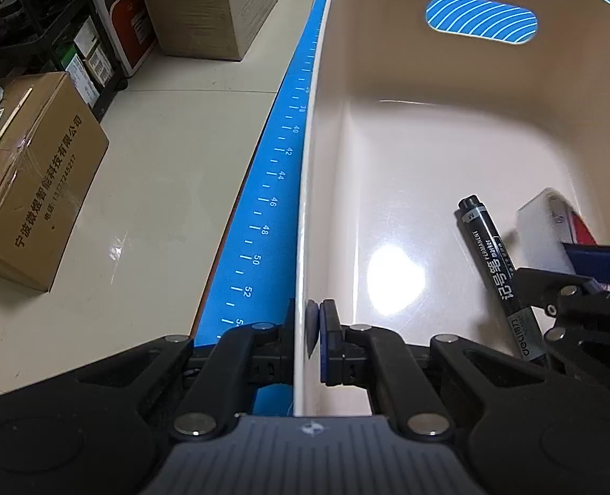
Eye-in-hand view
Does the camera see the spot at (337, 34) at a greater distance than the spot at (283, 3)? Reply YES or NO.
NO
Which has the lower depth value, the spot at (388, 294) or the spot at (148, 15)?
The spot at (388, 294) is closest.
Along the viewing direction, how far away is the spot at (100, 94)?
Close to 852 mm.
The spot at (474, 149) — depth?
Close to 258 mm.
Give the depth of the spot at (453, 182) relative to the camera.
Maybe 247 mm.
Now find how far the spot at (283, 3) is from the spot at (474, 149).
About 1054 mm, straight-line.
